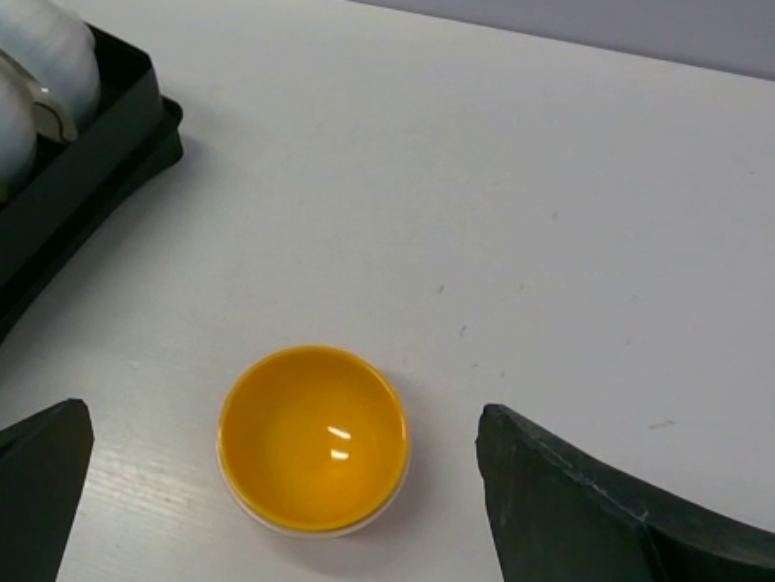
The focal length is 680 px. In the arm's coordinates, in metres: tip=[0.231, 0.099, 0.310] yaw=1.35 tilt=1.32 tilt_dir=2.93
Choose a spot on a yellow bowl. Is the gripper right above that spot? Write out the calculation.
Yellow bowl: at (311, 432)
Spot straight below the gripper: (305, 574)
Error right in the image: about 0.004 m
Error up in the image: about 0.084 m
Image right, in the arm's axes = (cos(yaw), sin(yaw)) = (cos(1.35), sin(1.35)) = (0.219, 0.976)
Image up, in the arm's axes = (-sin(yaw), cos(yaw)) = (-0.976, 0.219)
Move = error right * image right + error up * image up = 0.004 * (0.219, 0.976) + 0.084 * (-0.976, 0.219) = (-0.081, 0.022) m
Target = tip + move = (0.231, 0.099) + (-0.081, 0.022) = (0.150, 0.121) m
Length of the move = sqrt((-0.081)^2 + 0.022^2) = 0.084 m
Lined up (within 0.02 m)? 0.084 >= 0.02, so no
